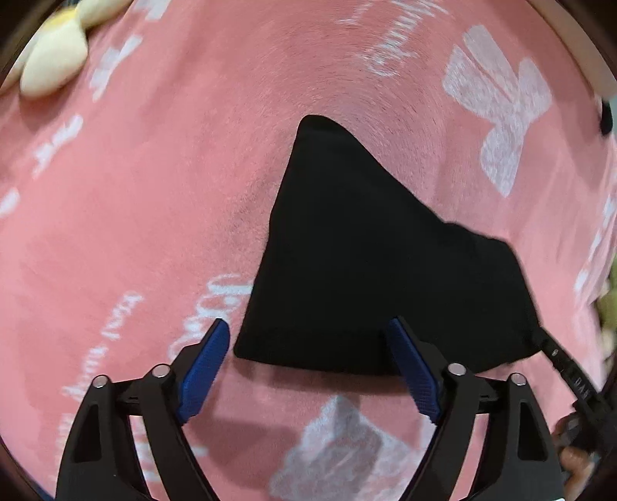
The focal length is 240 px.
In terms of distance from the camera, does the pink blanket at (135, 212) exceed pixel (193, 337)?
yes
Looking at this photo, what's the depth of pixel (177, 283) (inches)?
6.0in
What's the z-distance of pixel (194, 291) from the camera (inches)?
6.1in
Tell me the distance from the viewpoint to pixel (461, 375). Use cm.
6.8cm
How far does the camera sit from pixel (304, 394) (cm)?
13.9cm
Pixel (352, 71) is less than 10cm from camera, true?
no
